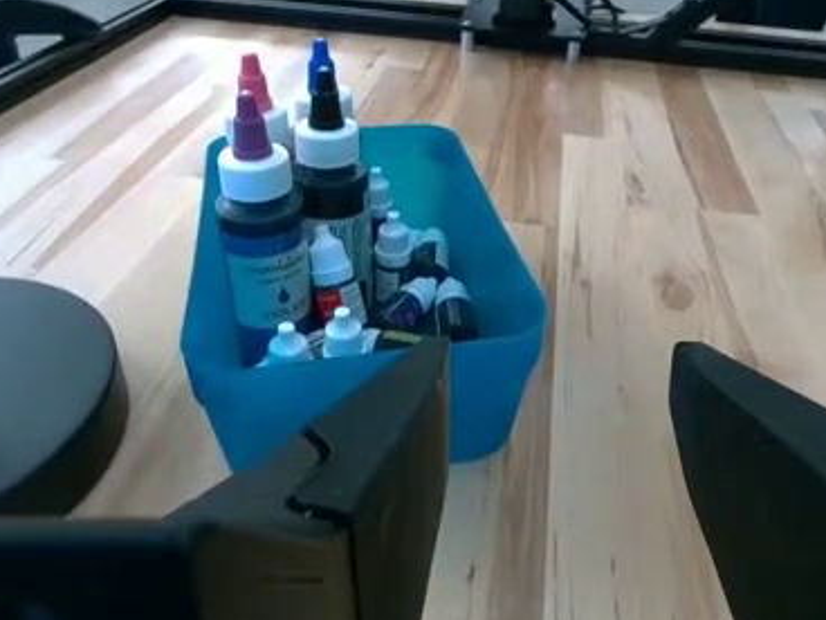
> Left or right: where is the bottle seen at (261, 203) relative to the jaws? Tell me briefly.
That's left.
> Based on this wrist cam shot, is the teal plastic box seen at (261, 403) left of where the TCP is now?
yes
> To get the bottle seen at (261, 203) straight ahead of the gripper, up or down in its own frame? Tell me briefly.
It's down in the gripper's frame.
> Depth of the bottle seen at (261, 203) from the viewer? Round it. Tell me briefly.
It's 27 centimetres away.
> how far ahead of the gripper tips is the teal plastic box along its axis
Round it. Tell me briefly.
Around 11 centimetres forward.
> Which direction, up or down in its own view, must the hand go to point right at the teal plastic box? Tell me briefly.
Looks like down.
